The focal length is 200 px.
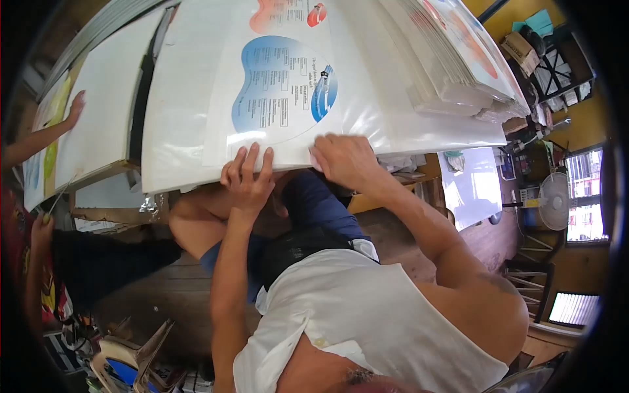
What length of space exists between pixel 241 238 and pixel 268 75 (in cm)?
35.7

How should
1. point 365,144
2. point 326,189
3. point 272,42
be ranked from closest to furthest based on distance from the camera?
point 365,144
point 272,42
point 326,189

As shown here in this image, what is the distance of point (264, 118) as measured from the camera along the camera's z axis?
0.371 meters

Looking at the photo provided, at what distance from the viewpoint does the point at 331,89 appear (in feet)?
1.321

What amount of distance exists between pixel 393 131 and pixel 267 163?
0.291 meters

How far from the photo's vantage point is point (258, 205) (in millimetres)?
405

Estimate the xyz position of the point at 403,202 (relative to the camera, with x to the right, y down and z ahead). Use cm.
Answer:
(16.4, 2.0, 31.8)

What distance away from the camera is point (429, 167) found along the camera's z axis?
2.953ft

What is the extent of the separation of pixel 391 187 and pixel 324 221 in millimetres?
249

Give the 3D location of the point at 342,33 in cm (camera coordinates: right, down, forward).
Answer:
(9.7, -43.6, 42.8)

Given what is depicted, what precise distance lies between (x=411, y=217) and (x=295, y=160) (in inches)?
9.35

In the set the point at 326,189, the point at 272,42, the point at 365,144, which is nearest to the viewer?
the point at 365,144

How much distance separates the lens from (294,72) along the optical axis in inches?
15.52

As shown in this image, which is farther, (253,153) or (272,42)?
(272,42)

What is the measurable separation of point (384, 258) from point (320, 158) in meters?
1.063

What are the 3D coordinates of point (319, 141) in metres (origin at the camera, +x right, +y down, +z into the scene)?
(0.022, -0.086, 0.346)

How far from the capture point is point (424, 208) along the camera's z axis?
0.317 m

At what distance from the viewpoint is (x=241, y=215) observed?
405 mm

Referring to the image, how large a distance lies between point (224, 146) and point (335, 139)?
20.6 cm

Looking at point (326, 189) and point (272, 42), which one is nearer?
point (272, 42)

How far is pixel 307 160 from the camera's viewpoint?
0.375 metres

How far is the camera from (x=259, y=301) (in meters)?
0.492
